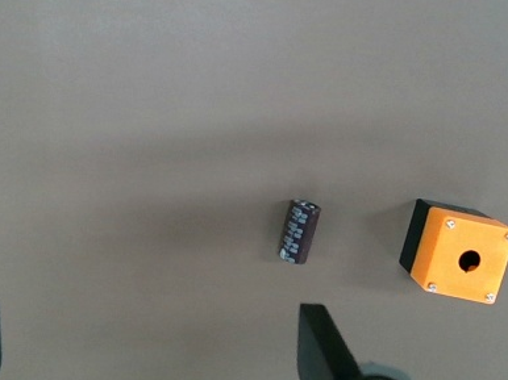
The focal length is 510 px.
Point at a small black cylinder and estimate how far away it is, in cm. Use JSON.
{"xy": [303, 214], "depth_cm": 51.9}
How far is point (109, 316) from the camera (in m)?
0.569
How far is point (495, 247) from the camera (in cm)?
48.1
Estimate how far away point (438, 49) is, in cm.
51.6
